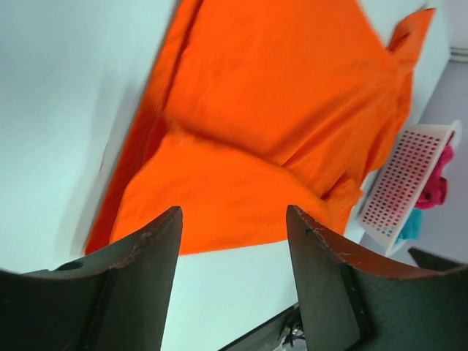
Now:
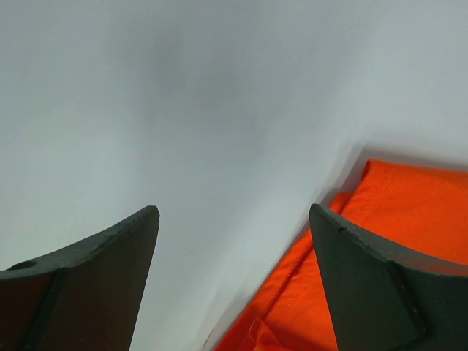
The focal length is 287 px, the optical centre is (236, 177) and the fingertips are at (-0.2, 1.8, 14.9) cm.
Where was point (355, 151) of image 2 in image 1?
out of view
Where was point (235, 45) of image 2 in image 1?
out of view
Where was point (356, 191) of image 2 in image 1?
out of view
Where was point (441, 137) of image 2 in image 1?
out of view
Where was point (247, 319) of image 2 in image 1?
[146, 115]
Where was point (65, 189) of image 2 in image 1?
out of view
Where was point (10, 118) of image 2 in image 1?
out of view
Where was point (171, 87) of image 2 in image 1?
out of view
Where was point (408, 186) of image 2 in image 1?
out of view
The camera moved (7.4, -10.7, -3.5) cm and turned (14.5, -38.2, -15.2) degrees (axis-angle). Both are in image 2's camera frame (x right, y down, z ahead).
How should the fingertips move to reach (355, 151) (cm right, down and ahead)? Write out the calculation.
In image 1: out of view, so can't triangulate
Depth by eye ≈ 20.6 cm
Right of the camera = (x − centre x) × depth / focal length = (355 − 236) × 20.6 / 287 = 8.5 cm
Down from the camera = (y − centre y) × depth / focal length = (151 − 177) × 20.6 / 287 = -1.9 cm
Offset = (right, down, depth) − fingertips = (8.5, -1.9, 20.6) − (-0.2, 1.8, 14.9) = (8.7, -3.7, 5.7) cm
Would the fingertips close on that exact spot? no
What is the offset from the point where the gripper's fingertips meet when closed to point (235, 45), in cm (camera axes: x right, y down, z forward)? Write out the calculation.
In image 1: out of view, so can't triangulate
Depth by eye ≈ 18.2 cm
Right of the camera = (x − centre x) × depth / focal length = (235 − 236) × 18.2 / 287 = -0.1 cm
Down from the camera = (y − centre y) × depth / focal length = (45 − 177) × 18.2 / 287 = -8.4 cm
Offset = (right, down, depth) − fingertips = (-0.1, -8.4, 18.2) − (-0.2, 1.8, 14.9) = (0.1, -10.2, 3.3) cm
Would the fingertips close on that exact spot? no
